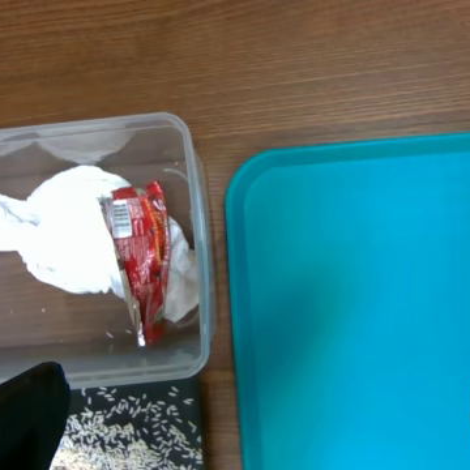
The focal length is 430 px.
For the red-and-white wrapper, the width is 4.4 cm.
Measured end to end, the red-and-white wrapper is approximately 12.4 cm.
The crumpled napkin at (48, 235) lies at a distance from the red-and-white wrapper at (142, 255) of about 8.7 cm.
The camera's distance to the crumpled napkin comes out to 36.7 cm.
